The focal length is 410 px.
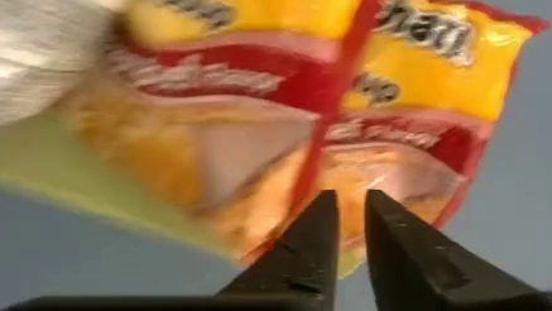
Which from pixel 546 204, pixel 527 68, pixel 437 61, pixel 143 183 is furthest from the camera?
pixel 546 204

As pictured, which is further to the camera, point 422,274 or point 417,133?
point 417,133

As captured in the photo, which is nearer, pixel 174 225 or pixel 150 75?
pixel 150 75

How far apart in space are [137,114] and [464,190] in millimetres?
114

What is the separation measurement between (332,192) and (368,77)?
0.163ft

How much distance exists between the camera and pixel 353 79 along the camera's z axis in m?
0.133

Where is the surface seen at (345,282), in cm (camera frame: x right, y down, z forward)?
(4.4, 7.8, 25.4)

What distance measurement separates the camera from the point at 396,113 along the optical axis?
135 millimetres

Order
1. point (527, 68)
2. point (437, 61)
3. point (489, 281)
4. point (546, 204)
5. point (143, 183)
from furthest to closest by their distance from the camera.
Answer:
point (546, 204), point (527, 68), point (143, 183), point (437, 61), point (489, 281)

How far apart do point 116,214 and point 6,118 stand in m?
0.047

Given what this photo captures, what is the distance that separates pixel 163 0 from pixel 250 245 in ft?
0.269

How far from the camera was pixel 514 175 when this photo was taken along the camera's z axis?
241mm

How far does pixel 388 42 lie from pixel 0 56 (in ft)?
0.379

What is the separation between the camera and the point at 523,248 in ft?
0.858

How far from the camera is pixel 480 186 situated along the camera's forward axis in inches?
9.52

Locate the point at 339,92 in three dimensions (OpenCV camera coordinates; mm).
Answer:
(20, -19, 126)

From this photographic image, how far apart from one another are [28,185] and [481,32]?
0.530 ft

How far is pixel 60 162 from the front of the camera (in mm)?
156

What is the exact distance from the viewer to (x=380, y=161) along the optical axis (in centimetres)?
14.1

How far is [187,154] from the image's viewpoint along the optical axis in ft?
0.441

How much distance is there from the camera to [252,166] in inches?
5.12

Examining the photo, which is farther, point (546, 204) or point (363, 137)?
point (546, 204)

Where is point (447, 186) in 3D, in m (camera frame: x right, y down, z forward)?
(0.061, 0.011, 0.140)
